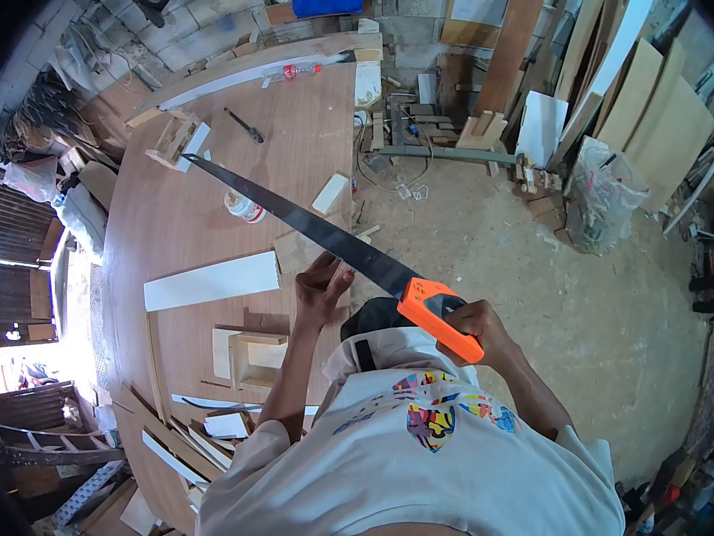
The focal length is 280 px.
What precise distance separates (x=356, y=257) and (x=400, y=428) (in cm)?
20.8

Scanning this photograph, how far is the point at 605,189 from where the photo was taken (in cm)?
88.6

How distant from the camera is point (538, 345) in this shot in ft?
4.50

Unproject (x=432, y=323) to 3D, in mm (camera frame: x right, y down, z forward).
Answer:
(86, 63, 301)

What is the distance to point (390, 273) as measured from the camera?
343 mm

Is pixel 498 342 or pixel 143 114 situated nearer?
pixel 498 342

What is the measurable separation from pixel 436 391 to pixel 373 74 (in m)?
0.99

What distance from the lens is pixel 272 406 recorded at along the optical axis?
37.6cm

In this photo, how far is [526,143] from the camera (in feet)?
4.50

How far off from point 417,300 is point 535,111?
5.339 feet

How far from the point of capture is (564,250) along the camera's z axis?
1.41 m

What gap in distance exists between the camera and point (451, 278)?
4.834 ft

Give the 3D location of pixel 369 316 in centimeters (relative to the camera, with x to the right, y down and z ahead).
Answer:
(2.6, 10.3, 58.2)

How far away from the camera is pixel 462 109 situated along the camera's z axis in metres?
1.45

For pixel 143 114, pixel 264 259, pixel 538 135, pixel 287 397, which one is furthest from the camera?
pixel 538 135

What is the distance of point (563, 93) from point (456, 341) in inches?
69.60

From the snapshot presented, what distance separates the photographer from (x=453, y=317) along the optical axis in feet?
1.10

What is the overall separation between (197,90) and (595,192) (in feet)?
6.41

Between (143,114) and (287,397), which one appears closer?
(287,397)

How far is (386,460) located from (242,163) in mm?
927

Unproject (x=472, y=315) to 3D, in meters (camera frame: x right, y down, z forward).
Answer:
(0.143, 0.059, 0.317)

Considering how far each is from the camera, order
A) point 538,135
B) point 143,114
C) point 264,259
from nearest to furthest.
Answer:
point 264,259, point 143,114, point 538,135

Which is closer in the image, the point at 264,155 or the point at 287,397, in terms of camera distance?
the point at 287,397
